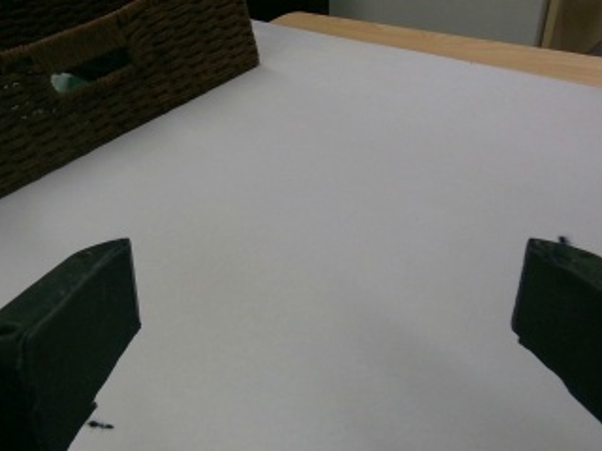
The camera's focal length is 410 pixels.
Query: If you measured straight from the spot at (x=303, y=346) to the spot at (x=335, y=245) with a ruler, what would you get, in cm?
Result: 7.3 centimetres
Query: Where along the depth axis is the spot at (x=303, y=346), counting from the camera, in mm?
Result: 213 millimetres
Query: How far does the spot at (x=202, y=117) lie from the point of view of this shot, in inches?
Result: 16.8 inches
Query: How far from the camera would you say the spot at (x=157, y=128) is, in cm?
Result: 42.5 centimetres
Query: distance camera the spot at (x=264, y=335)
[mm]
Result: 222 millimetres
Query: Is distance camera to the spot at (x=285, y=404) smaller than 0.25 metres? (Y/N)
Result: Y
